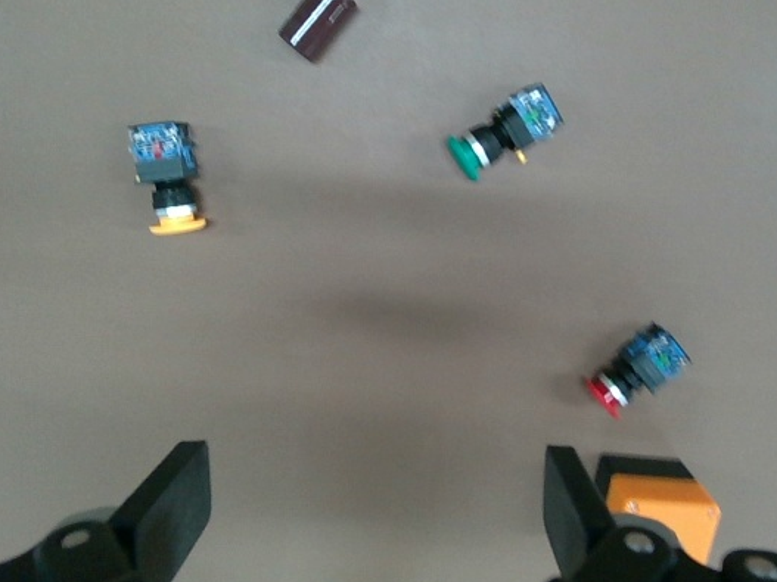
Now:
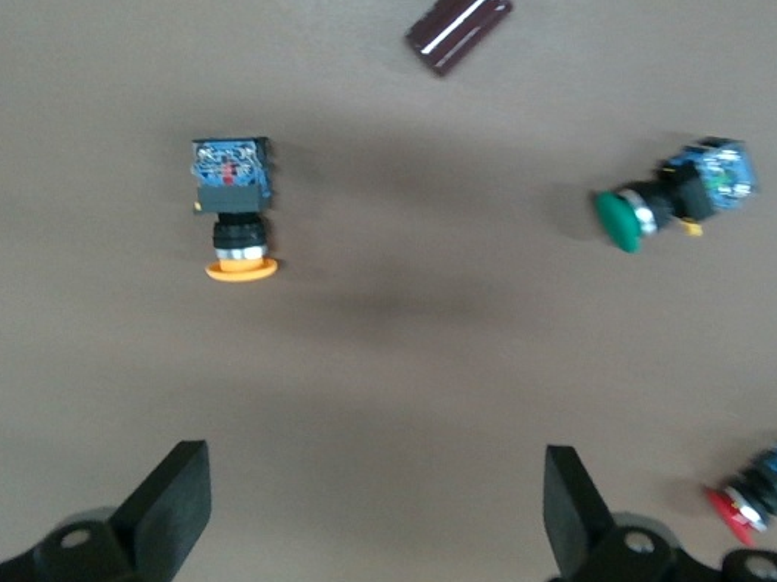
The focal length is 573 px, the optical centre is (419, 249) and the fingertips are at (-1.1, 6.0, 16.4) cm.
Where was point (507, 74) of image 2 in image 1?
[365, 55]
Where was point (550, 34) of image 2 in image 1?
[393, 21]
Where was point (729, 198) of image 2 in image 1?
[542, 129]
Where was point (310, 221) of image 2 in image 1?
[228, 186]
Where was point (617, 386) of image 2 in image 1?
[497, 299]
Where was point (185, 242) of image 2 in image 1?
[133, 211]
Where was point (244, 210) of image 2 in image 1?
[173, 177]
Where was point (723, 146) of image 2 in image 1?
[531, 90]
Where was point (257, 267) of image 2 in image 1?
[189, 221]
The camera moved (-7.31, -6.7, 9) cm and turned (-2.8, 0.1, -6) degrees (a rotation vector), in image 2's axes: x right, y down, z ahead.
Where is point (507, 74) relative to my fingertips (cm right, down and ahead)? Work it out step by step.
In image 1: (365, 55)
Lens distortion: small
With the camera's turn undone = (365, 55) rotated by (2.8, -0.1, 6) degrees = (385, 18)
Shift in x = 385 - 507 = -122 px
Pixels from centre = 385 - 419 = -34 px
Depth = (focal length * move right - pixels from centre * move ahead) / shift = (573 * (-7.31) - (-34) * 9) / (-122) = (-4188.63 - (-306)) / (-122) = -3882.63 / (-122) = 31.8 cm
Right of the camera = (x - centre x) * depth / focal length = (507 - 419) * 31.8 / 573 = 4.9 cm
Down from the camera = (y - centre y) * depth / focal length = (74 - 249) * 31.8 / 573 = -9.7 cm
From the fingertips = (right, down, depth) - fingertips = (4.9, -9.7, 31.8) - (-1.1, 6.0, 16.4) = (6.0, -15.7, 15.4) cm
Between the fingers? no
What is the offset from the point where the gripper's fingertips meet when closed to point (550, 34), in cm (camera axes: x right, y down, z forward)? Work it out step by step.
In image 1: (393, 21)
Lens distortion: small
With the camera's turn undone = (393, 21) rotated by (2.8, -0.1, 6) degrees = (417, -14)
Shift in x = 417 - 550 = -133 px
Pixels from centre = 417 - 419 = -2 px
Depth = (focal length * move right - pixels from centre * move ahead) / shift = (573 * (-7.31) - (-2) * 9) / (-133) = (-4188.63 - (-18)) / (-133) = -4170.63 / (-133) = 31.4 cm
Right of the camera = (x - centre x) * depth / focal length = (550 - 419) * 31.4 / 573 = 7.2 cm
Down from the camera = (y - centre y) * depth / focal length = (34 - 249) * 31.4 / 573 = -11.8 cm
From the fingertips = (right, down, depth) - fingertips = (7.2, -11.8, 31.4) - (-1.1, 6.0, 16.4) = (8.3, -17.8, 15.0) cm
Between the fingers? no
